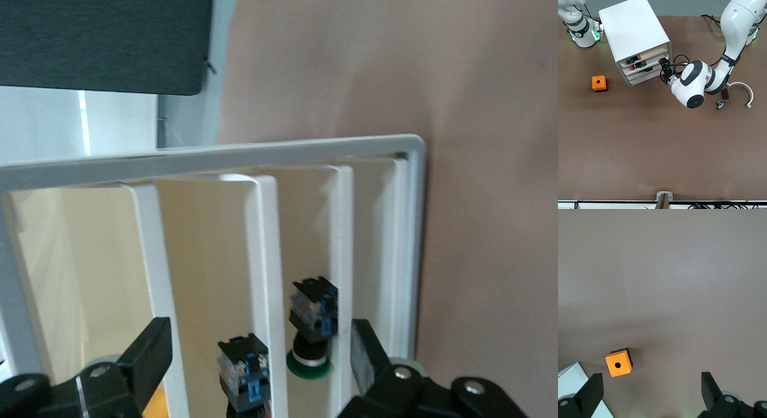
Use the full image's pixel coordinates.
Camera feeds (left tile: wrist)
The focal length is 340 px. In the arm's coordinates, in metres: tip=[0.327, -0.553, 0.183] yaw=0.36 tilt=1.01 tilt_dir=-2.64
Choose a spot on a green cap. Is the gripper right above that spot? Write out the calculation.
Green cap: at (309, 365)
Going straight down, the gripper lands at: (471, 261)
Error right in the image: about -0.064 m
Error up in the image: about -0.085 m
Image right, in the arm's axes = (cos(yaw), sin(yaw)) = (cos(0.36), sin(0.36)) = (0.936, 0.352)
Image up, in the arm's axes = (-sin(yaw), cos(yaw)) = (-0.352, 0.936)
Move = error right * image right + error up * image up = -0.064 * (0.936, 0.352) + (-0.085) * (-0.352, 0.936) = (-0.030, -0.102) m
Target = tip + move = (0.327, -0.553) + (-0.030, -0.102) = (0.297, -0.655) m
Distance to move = sqrt((-0.030)^2 + (-0.102)^2) = 0.106 m
Lined up (within 0.02 m)? 0.106 >= 0.02, so no
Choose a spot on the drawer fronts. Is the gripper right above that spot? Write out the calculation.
Drawer fronts: at (260, 262)
Going straight down, the gripper lands at: (471, 261)
Error right in the image: about -0.049 m
Error up in the image: about 0.020 m
Image right, in the arm's axes = (cos(yaw), sin(yaw)) = (cos(0.36), sin(0.36)) = (0.936, 0.352)
Image up, in the arm's axes = (-sin(yaw), cos(yaw)) = (-0.352, 0.936)
Move = error right * image right + error up * image up = -0.049 * (0.936, 0.352) + 0.020 * (-0.352, 0.936) = (-0.053, 0.001) m
Target = tip + move = (0.327, -0.553) + (-0.053, 0.001) = (0.274, -0.552) m
Distance to move = sqrt((-0.053)^2 + 0.001^2) = 0.053 m
Lined up (within 0.02 m)? 0.053 >= 0.02, so no
